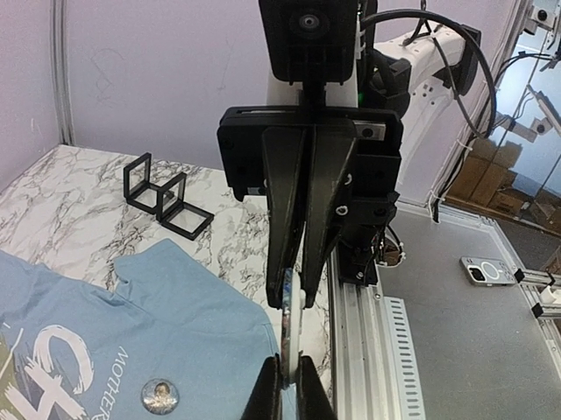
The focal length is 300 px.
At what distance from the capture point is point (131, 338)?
0.31 metres

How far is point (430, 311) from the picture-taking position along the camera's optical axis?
452 mm

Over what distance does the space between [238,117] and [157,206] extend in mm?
365

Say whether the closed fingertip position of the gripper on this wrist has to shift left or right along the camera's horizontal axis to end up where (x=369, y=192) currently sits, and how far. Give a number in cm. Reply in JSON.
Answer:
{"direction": "right", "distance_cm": 4.9}

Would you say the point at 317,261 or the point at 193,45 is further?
the point at 193,45

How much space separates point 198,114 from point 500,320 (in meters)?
0.79

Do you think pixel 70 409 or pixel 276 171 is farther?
pixel 70 409

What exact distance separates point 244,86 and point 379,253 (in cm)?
44.3

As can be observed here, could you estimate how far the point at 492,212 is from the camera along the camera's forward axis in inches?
101.24

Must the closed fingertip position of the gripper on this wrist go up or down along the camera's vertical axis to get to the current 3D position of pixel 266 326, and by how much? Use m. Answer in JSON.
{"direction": "down", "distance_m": 0.093}

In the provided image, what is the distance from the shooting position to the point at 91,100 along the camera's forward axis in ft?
2.00

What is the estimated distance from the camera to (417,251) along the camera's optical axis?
1.875 ft

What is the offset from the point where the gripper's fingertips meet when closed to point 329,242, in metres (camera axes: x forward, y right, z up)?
(0.055, 0.021, 0.040)

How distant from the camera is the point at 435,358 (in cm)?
37.8

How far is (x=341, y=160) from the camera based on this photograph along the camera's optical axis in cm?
12.7

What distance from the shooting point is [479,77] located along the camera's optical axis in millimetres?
506

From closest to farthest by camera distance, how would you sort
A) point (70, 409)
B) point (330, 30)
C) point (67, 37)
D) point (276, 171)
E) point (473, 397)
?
point (330, 30), point (276, 171), point (70, 409), point (473, 397), point (67, 37)

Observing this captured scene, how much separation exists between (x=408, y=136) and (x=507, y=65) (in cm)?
36.0

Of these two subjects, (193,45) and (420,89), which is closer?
(420,89)

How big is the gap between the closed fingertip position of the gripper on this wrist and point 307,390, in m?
0.03

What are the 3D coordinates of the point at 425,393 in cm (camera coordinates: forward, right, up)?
(33.1, 19.5, -24.8)

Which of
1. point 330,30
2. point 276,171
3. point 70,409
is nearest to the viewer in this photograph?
point 330,30

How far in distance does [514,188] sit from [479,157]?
26.03 inches

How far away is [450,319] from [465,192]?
8.314ft

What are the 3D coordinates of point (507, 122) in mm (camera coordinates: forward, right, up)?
(551, 533, 227)

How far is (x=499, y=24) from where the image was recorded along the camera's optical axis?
16.81 inches

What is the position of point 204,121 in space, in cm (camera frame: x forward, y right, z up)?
(64.3, -18.8, 22.0)
